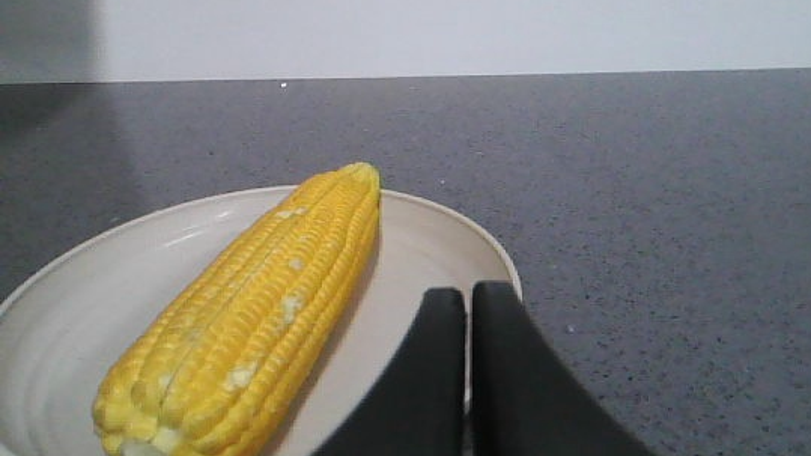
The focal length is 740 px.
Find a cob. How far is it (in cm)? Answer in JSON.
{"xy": [247, 322], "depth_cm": 24.5}
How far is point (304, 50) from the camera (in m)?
0.64
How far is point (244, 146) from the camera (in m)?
0.50
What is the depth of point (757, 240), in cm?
36.6
